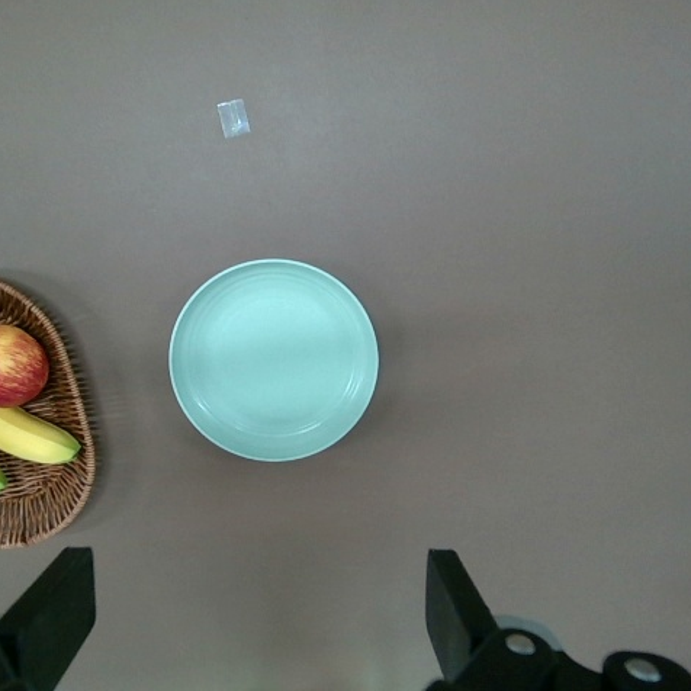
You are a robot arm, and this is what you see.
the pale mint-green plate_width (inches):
8
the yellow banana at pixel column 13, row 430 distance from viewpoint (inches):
20
